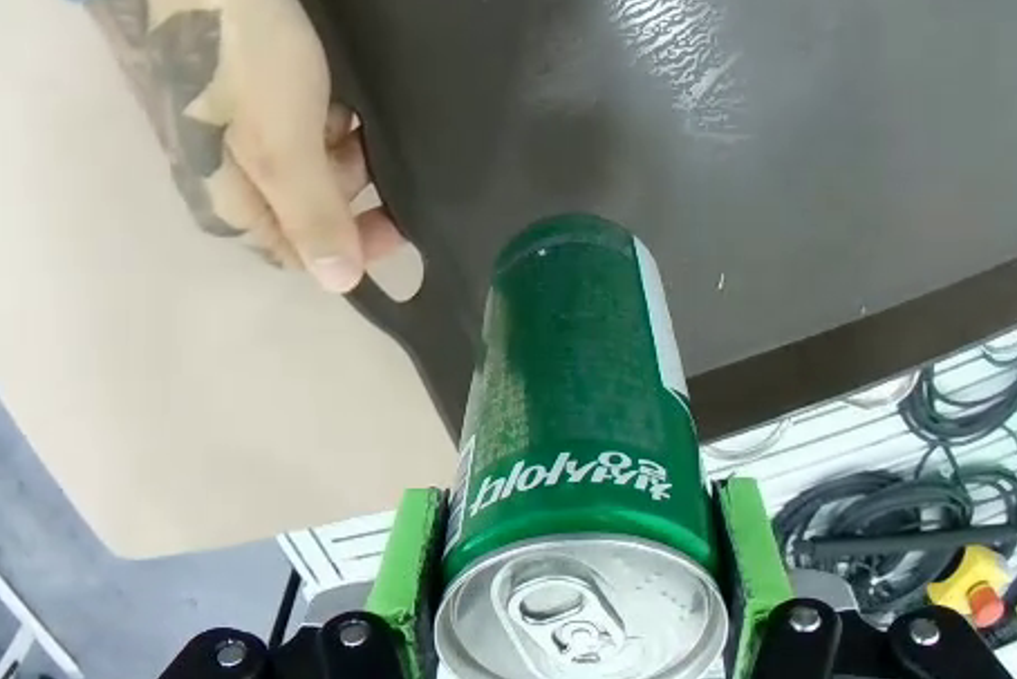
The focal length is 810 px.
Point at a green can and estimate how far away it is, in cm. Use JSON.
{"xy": [590, 431], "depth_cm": 13.1}
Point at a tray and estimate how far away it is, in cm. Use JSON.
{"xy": [751, 25], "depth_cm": 27.1}
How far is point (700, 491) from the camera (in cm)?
12.6
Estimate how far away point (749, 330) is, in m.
0.328
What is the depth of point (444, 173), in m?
0.310
